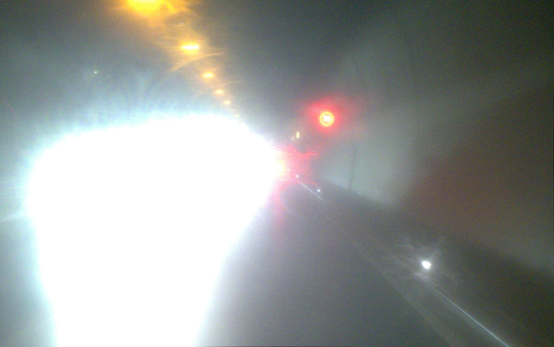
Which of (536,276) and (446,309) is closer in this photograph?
(446,309)

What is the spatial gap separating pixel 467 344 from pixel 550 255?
11.1 feet

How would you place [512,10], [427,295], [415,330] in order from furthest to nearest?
1. [512,10]
2. [427,295]
3. [415,330]

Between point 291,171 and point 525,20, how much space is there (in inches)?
902

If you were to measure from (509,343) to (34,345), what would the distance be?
144 inches

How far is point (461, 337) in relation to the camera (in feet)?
27.2

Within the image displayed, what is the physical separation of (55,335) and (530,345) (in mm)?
3907

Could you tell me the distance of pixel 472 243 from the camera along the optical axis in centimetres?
1473

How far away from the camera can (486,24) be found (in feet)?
47.1

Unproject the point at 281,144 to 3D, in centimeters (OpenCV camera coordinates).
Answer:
(23, -89, 3502)

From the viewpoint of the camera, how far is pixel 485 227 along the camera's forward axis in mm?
14017

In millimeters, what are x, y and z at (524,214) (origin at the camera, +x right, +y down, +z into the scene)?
(3082, 543, 12223)

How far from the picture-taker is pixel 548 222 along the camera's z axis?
37.7ft

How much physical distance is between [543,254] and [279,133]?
2424 cm

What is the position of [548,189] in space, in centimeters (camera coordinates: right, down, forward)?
(318, 22, 1151)

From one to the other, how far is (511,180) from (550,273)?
2435 millimetres

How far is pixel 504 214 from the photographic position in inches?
517

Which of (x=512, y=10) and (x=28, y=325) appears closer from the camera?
(x=28, y=325)

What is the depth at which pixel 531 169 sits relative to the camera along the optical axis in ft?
40.3

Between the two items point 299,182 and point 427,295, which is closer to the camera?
point 427,295

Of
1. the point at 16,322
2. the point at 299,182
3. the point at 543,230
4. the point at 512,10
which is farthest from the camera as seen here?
the point at 299,182

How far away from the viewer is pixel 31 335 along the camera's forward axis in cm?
822

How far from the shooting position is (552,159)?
38.3 feet
